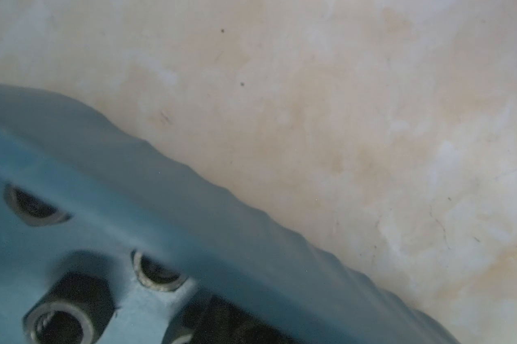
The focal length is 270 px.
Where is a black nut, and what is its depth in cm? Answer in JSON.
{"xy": [69, 317], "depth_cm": 10.4}
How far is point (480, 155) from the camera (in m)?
0.112
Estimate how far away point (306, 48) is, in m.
0.100
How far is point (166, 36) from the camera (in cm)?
9.6
